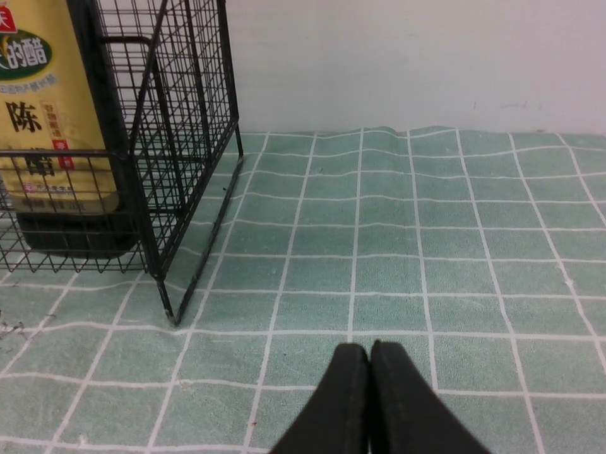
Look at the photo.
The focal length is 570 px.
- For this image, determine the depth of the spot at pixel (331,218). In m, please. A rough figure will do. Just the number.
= 0.46
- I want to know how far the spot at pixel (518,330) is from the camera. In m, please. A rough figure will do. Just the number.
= 0.34
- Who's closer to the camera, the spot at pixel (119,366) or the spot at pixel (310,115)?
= spot at pixel (119,366)
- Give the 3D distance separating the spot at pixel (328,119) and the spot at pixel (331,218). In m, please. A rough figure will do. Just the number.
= 0.17
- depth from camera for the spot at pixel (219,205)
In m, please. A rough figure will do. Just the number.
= 0.49
